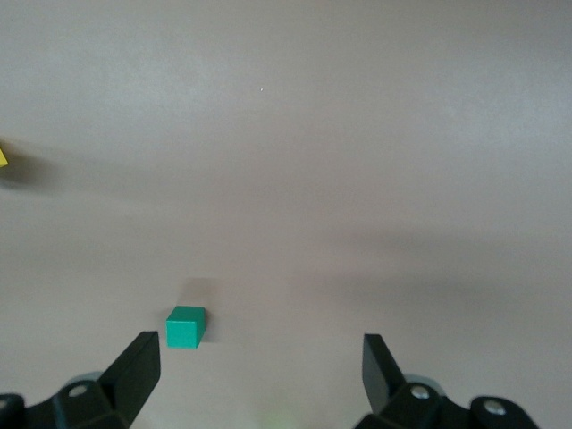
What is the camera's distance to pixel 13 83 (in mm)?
513

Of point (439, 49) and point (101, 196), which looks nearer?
point (439, 49)

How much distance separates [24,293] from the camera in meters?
0.586

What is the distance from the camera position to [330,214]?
1.814 ft

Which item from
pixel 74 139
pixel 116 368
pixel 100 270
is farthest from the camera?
pixel 100 270

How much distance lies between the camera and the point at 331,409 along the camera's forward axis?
63.4 centimetres

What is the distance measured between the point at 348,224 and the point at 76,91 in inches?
18.20

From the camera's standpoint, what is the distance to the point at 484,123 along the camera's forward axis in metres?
0.521

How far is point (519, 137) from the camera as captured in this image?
524 millimetres

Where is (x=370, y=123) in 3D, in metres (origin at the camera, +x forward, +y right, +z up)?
(0.523, 0.124, 0.139)

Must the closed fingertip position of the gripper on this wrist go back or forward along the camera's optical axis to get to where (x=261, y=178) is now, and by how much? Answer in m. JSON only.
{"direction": "forward", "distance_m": 0.377}

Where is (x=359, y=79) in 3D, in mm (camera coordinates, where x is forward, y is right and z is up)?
(509, 105, 201)

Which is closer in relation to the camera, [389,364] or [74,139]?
[389,364]

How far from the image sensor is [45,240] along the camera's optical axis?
56.6 cm

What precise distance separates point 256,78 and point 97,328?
0.501 metres

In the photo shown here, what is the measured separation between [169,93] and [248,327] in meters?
0.400

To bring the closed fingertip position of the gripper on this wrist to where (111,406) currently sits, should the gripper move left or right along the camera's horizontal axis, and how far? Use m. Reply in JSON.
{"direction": "left", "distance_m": 0.047}

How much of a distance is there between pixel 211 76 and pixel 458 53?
363mm

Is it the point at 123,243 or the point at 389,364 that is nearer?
the point at 389,364

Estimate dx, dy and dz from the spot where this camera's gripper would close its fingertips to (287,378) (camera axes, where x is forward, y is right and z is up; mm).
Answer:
(456, 9, -233)

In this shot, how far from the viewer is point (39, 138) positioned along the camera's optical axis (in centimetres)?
53.0

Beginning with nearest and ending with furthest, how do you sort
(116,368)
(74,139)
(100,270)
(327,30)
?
(116,368) < (327,30) < (74,139) < (100,270)

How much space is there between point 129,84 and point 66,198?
0.210m

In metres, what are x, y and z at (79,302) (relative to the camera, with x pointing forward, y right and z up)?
(0.589, -0.358, -0.149)

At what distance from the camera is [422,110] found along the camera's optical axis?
1.697 feet

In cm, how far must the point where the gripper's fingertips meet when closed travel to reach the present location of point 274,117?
41.4

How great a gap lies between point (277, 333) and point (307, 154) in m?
0.311
